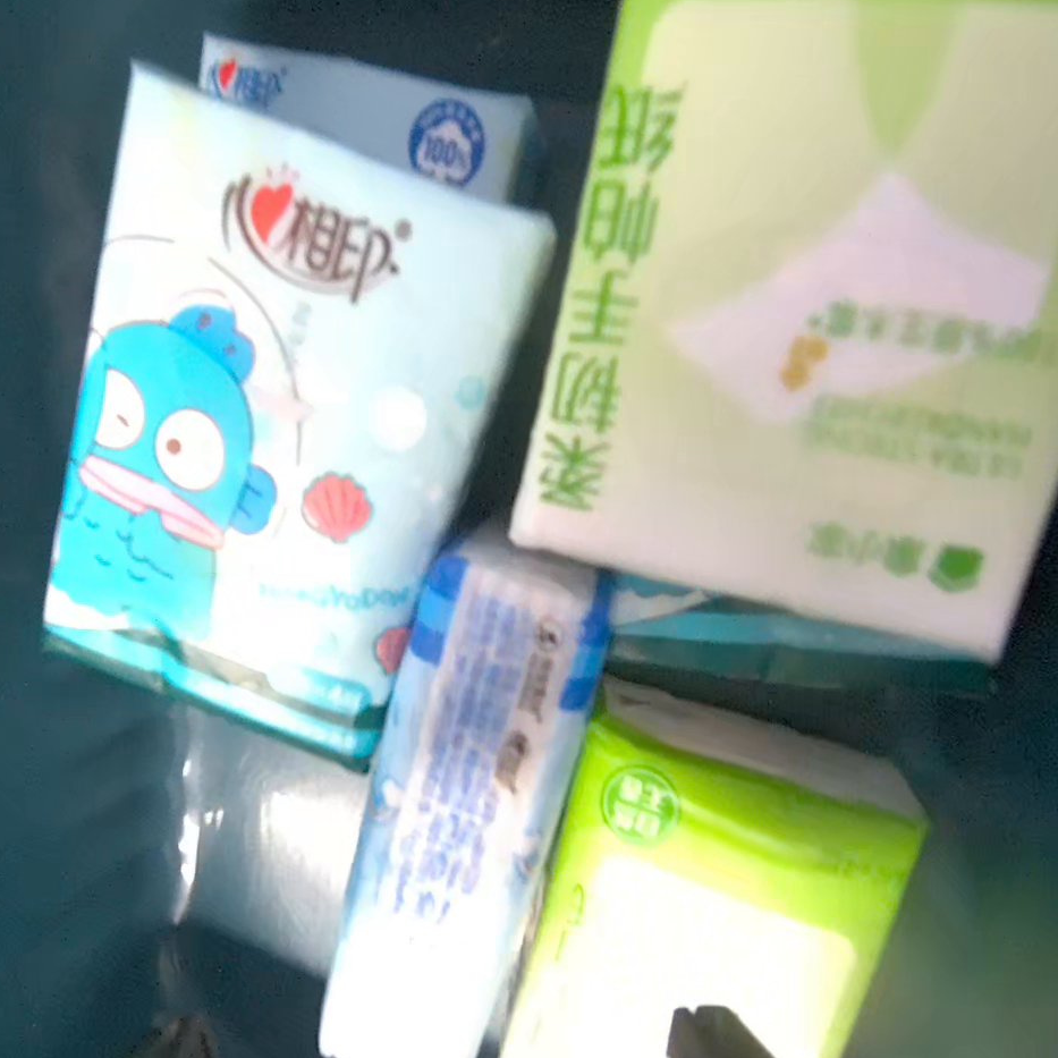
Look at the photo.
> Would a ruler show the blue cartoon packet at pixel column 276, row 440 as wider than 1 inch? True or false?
True.
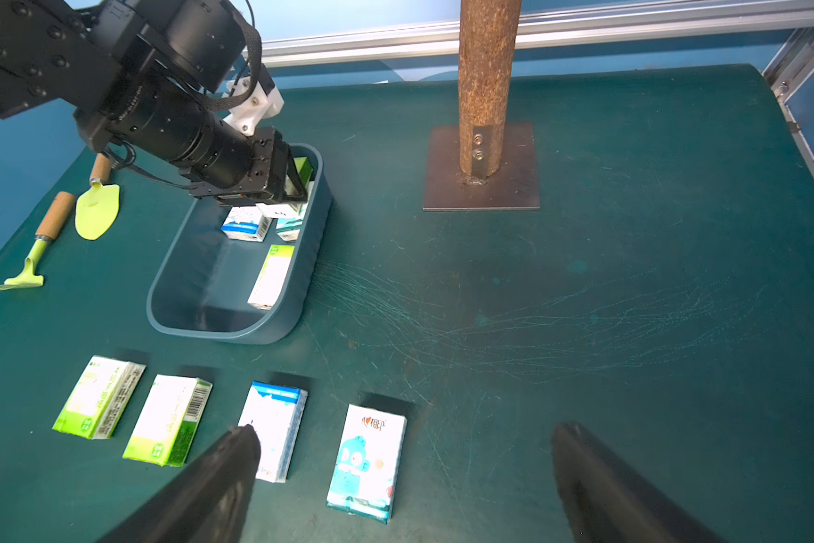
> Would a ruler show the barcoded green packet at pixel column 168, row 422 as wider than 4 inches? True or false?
False.
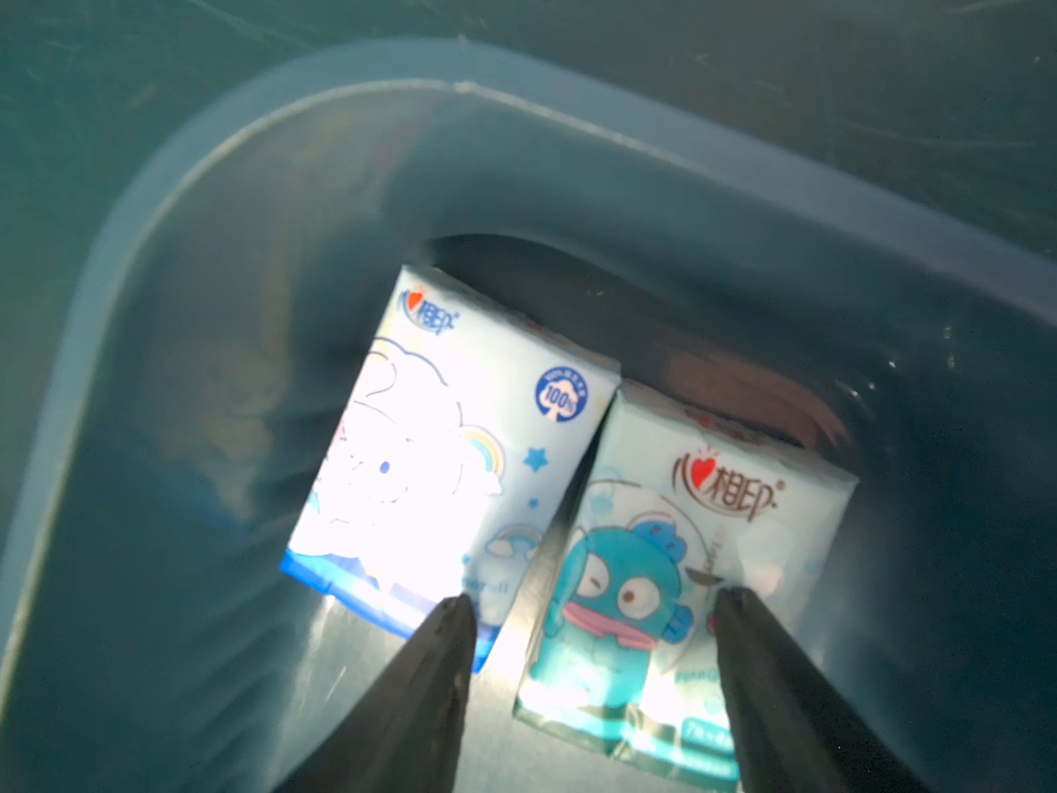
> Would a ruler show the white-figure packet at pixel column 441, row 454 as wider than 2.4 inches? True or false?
False.
